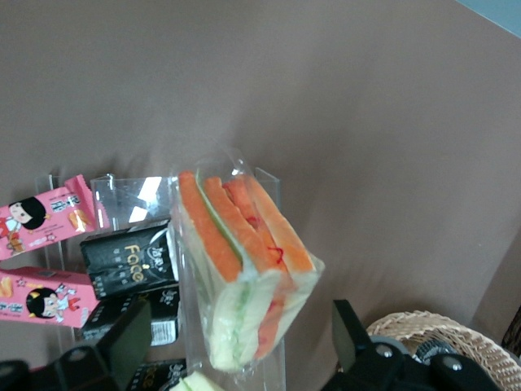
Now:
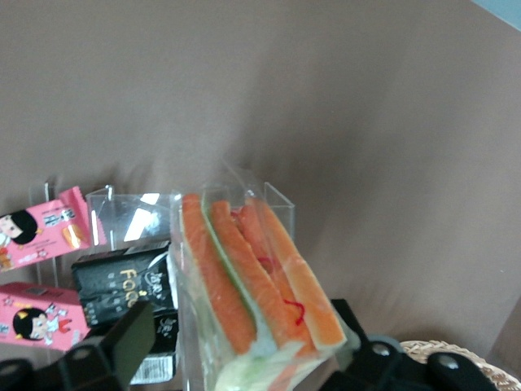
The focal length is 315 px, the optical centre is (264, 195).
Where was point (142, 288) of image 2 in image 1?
[145, 262]
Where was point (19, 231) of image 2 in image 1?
[29, 217]
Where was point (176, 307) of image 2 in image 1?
[176, 279]
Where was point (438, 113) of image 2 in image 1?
[415, 98]
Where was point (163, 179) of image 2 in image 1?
[160, 168]
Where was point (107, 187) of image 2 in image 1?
[108, 175]
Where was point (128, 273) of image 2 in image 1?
[131, 248]
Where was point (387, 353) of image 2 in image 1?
on the gripper
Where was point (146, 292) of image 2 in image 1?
[149, 266]
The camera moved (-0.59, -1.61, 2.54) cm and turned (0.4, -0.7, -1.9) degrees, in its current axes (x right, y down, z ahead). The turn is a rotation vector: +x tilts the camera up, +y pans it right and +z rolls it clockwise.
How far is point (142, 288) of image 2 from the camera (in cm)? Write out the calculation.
In image 1: (145, 262)
Lens distortion: small
Without the rotation = (145, 262) rotated by (-0.4, 0.7, 1.9) degrees = (147, 260)
Shift in y = 260 - 288 = -28 px
Pixels from centre = 260 - 195 = 65 px
Depth = (focal length * move down - pixels from centre * move ahead) / shift = (315 * (-1.61) - 65 * 2.54) / (-28) = (-507.15 - 165.1) / (-28) = -672.25 / (-28) = 24.0 cm
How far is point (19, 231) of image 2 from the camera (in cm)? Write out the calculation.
In image 1: (29, 217)
Lens distortion: small
Without the rotation = (29, 217) rotated by (-0.4, 0.7, 1.9) degrees = (34, 211)
Shift in y = 211 - 231 = -20 px
Pixels from centre = 211 - 195 = 16 px
Depth = (focal length * move down - pixels from centre * move ahead) / shift = (315 * (-1.61) - 16 * 2.54) / (-20) = (-507.15 - 40.64) / (-20) = -547.79 / (-20) = 27.4 cm
